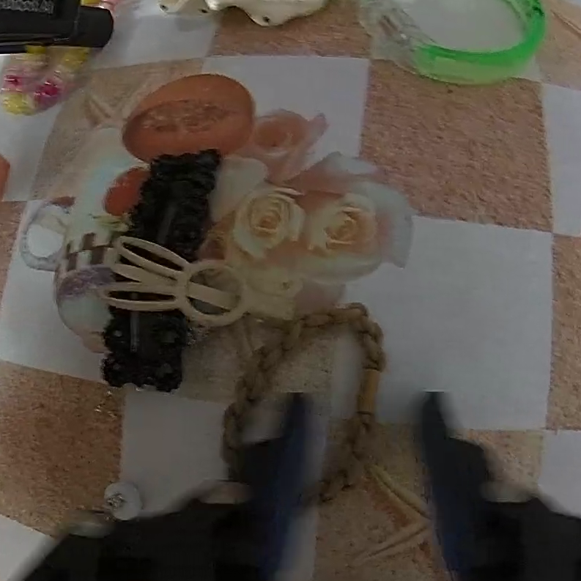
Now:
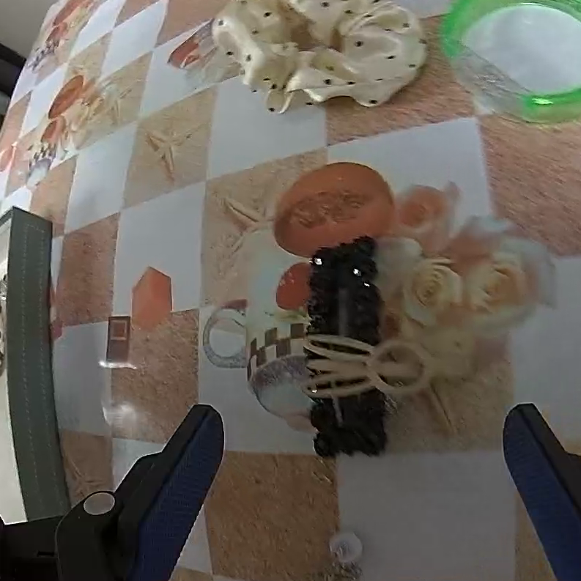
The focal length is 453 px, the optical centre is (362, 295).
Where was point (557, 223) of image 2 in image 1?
[427, 180]
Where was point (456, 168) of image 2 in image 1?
[332, 102]
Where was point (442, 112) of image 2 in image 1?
[335, 48]
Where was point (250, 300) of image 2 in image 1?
[78, 198]
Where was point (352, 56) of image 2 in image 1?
out of view
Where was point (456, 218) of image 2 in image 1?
[315, 151]
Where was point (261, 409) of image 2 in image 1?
[60, 321]
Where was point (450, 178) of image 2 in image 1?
[322, 110]
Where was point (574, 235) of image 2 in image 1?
[443, 196]
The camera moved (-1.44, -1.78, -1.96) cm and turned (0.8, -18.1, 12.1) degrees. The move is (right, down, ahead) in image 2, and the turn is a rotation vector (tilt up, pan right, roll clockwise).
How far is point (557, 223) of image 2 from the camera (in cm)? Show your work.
In image 1: (427, 180)
Lens distortion: too large to triangulate
Depth ≈ 15.1 cm
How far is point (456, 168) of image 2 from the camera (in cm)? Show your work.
In image 1: (332, 102)
Lens distortion: too large to triangulate
Depth ≈ 16.8 cm
